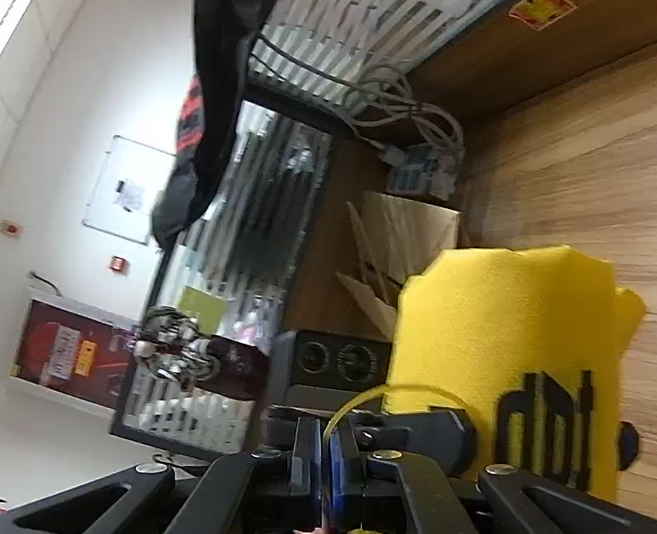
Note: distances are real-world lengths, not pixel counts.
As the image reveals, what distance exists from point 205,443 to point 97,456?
9.998 feet

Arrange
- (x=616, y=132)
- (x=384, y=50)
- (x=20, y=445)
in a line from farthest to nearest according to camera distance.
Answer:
1. (x=20, y=445)
2. (x=384, y=50)
3. (x=616, y=132)

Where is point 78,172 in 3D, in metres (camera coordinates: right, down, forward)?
(-1.770, -0.698, 3.432)

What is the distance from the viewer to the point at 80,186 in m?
3.431

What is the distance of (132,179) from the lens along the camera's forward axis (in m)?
3.539

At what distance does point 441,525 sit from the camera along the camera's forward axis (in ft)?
0.223

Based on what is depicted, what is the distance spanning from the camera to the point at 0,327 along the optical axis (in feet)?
10.466

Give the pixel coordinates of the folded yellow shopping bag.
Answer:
(512,332)

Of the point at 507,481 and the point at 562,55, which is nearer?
the point at 507,481

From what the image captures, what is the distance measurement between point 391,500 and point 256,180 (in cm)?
85.3

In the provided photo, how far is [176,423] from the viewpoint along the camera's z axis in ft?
2.623

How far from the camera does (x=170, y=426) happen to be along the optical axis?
0.798m

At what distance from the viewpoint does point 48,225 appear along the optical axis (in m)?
3.352

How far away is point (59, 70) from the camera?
3403mm

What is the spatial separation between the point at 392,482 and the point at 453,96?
27.13 inches

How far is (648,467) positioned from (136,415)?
2.386 ft

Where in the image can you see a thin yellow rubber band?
(391, 390)

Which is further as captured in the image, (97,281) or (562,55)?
(97,281)

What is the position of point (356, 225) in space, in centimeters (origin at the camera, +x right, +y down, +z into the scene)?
(4.0, -5.9, 74.0)
